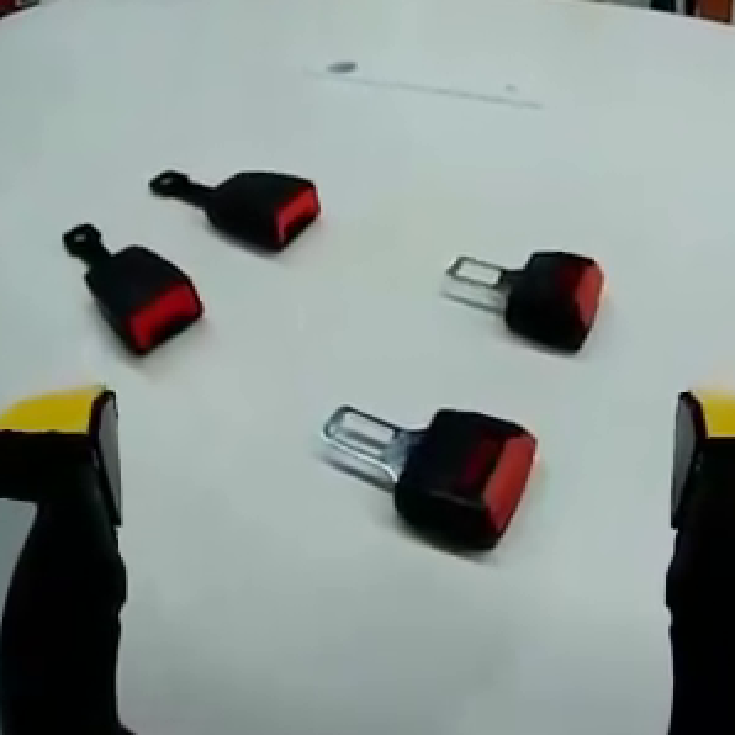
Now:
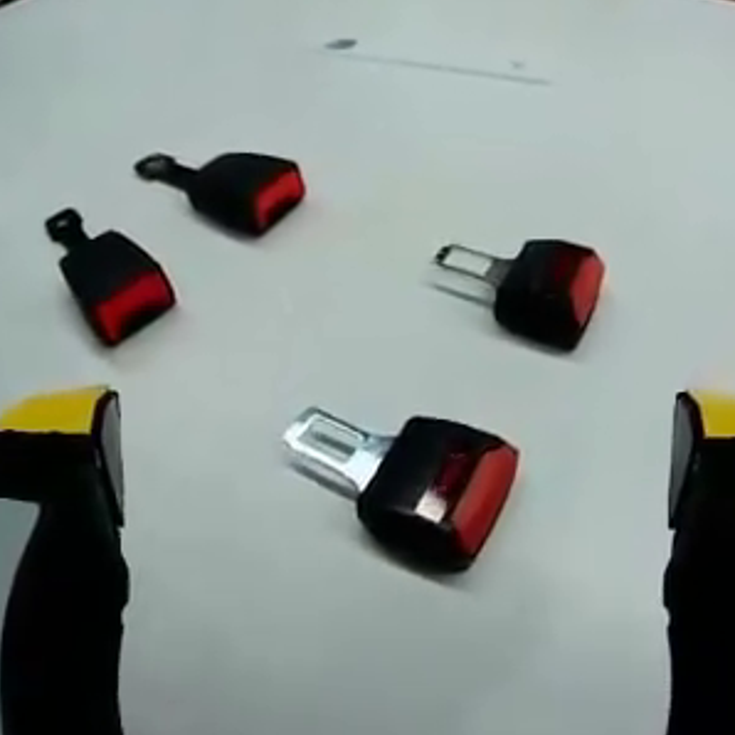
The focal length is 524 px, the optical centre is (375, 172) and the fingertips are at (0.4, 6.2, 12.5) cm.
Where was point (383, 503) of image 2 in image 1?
[417, 489]
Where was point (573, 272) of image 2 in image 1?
[576, 281]
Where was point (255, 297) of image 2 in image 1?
[278, 307]
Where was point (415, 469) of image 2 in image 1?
[445, 457]
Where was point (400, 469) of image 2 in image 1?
[431, 458]
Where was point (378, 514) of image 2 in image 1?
[412, 499]
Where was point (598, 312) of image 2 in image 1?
[599, 317]
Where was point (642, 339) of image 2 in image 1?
[642, 342]
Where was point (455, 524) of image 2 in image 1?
[485, 503]
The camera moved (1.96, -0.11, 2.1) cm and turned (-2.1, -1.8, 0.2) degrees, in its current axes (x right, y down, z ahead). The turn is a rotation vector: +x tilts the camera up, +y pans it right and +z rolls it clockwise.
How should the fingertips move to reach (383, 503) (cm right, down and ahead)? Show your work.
Same point in image 1: (417, 489)
Lens distortion: too large to triangulate
Depth ≈ 15.4 cm
Right of the camera ≈ 0.3 cm
Down from the camera ≈ 11.4 cm
From the fingertips = (right, down, depth) - fingertips = (0.3, 11.4, 15.4) - (0.4, 6.2, 12.5) = (-0.1, 5.2, 2.9) cm
Is that point where the fingertips would close? no
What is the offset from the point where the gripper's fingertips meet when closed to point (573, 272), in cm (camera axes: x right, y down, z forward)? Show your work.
Same point in image 1: (576, 281)
Lens distortion: too large to triangulate
Depth ≈ 24.2 cm
Right of the camera ≈ 9.8 cm
Down from the camera ≈ 5.0 cm
From the fingertips = (right, down, depth) - fingertips = (9.8, 5.0, 24.2) - (0.4, 6.2, 12.5) = (9.4, -1.2, 11.7) cm
Is that point where the fingertips would close? no
